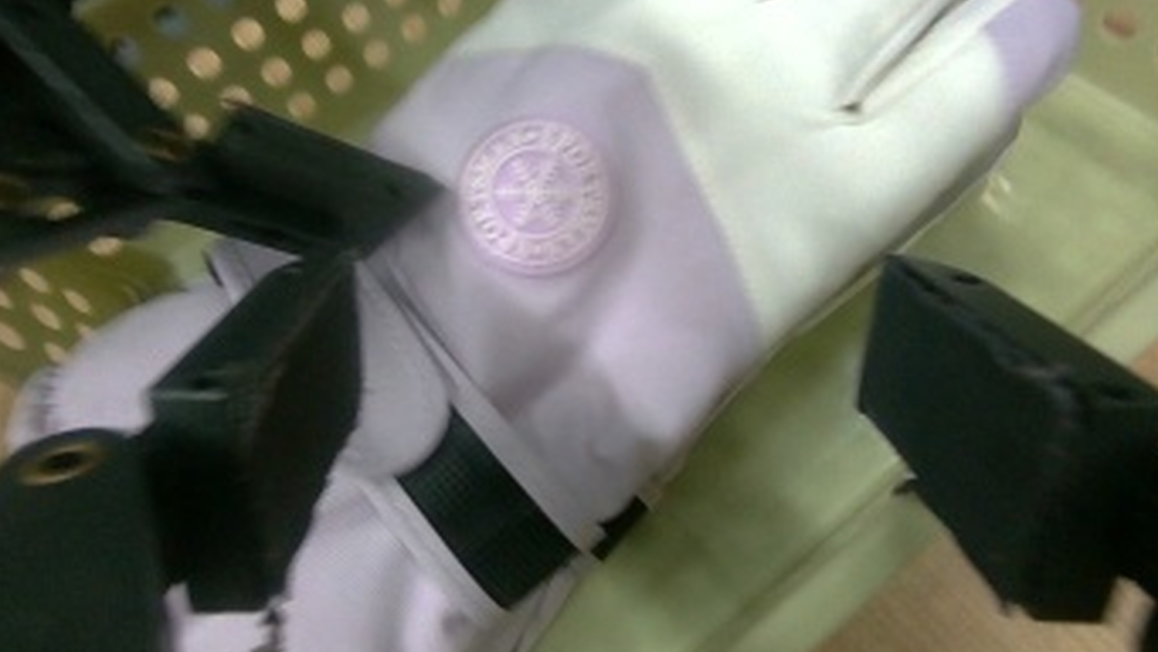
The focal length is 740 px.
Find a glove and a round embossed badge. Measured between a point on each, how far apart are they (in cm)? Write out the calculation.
Glove: pixel (738, 89), depth ≈ 13.9 cm
Round embossed badge: pixel (538, 198), depth ≈ 13.4 cm
Offset across the image ≈ 4.3 cm
Depth offset = 13.9 - 13.4 = 0.5 cm
Distance = sqrt(offset across the image^2 + depth offset^2) = sqrt(4.3^2 + 0.5^2) = 4.3 cm
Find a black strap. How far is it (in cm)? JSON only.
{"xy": [511, 548], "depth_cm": 12.2}
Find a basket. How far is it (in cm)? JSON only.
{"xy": [1108, 225], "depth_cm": 18.8}
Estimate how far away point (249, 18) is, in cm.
21.1
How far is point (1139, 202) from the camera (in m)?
0.19
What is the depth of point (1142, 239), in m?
0.18
